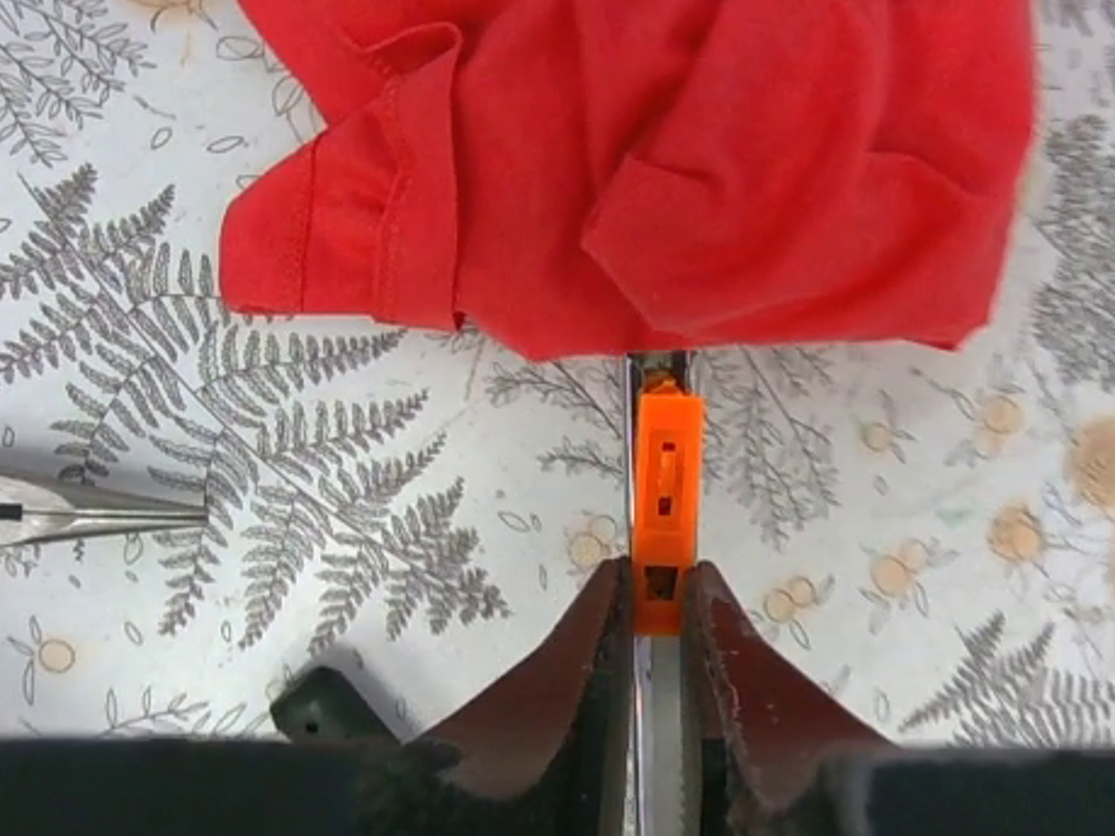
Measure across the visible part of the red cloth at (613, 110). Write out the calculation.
True size ≈ 18.0 cm
Opposite edges: (321, 110), (1031, 110)
Size in the image = 1031 − 321 = 710 px
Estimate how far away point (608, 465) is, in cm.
26.9
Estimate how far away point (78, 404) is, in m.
0.238
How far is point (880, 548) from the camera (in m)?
0.290
